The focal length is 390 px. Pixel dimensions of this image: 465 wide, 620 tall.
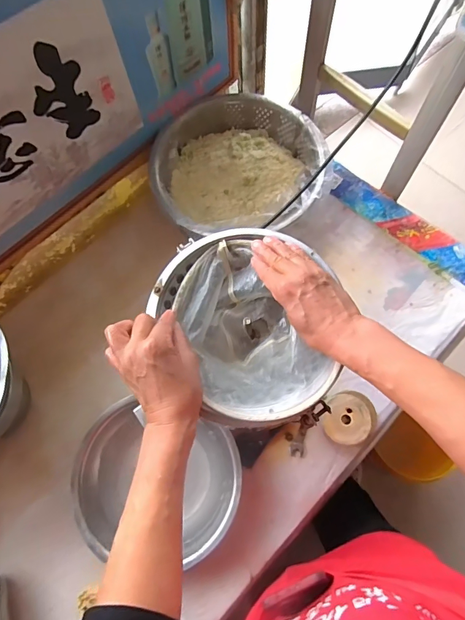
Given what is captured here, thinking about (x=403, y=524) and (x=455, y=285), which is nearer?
(x=455, y=285)

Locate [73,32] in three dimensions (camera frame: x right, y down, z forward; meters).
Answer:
(-0.276, -0.479, 0.672)

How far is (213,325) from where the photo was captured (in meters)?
0.488

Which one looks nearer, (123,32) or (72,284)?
(123,32)

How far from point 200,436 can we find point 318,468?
25.0cm

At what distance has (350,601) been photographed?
0.352 m

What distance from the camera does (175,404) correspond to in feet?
1.252

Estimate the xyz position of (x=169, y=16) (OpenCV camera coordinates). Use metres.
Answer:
(-0.126, -0.587, 0.778)

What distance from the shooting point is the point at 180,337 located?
0.434 meters

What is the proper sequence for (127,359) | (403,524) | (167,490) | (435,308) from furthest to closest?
(403,524)
(435,308)
(127,359)
(167,490)

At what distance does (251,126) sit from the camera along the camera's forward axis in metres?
1.049

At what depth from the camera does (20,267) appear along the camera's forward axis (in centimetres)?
94.8

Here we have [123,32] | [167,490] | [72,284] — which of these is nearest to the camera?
[167,490]

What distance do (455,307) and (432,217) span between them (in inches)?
41.18

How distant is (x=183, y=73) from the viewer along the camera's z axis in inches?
35.29

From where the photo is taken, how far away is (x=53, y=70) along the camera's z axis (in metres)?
0.694

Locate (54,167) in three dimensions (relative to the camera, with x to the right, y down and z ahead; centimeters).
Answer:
(-37.7, -30.1, 82.5)

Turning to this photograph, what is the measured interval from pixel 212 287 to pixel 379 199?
0.693m

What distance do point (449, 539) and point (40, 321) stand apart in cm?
120.5

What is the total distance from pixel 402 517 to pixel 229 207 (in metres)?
1.006

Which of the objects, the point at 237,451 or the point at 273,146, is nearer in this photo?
the point at 237,451

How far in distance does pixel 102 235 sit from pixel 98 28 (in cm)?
46.8

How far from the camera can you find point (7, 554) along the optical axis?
767mm
